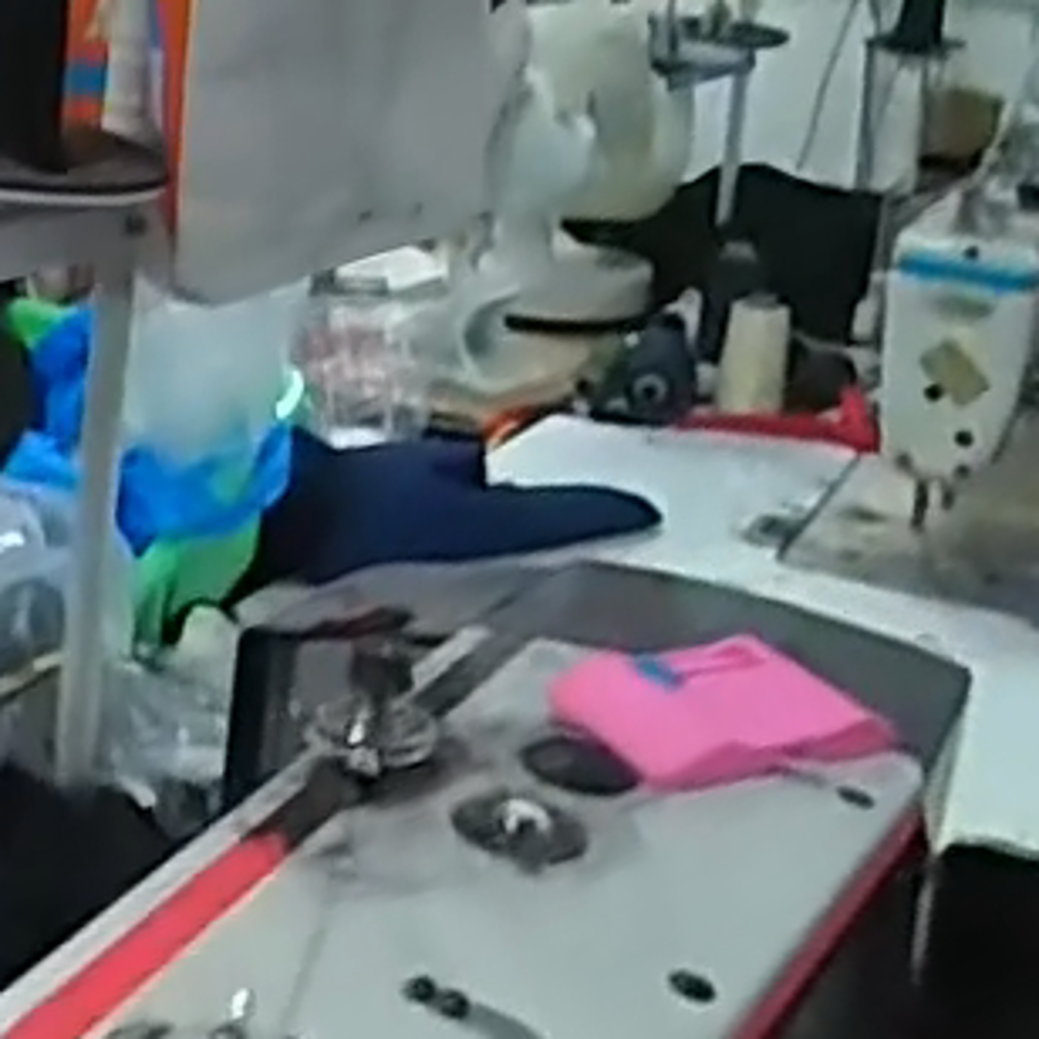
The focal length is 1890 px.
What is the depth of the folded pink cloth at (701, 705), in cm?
44.6
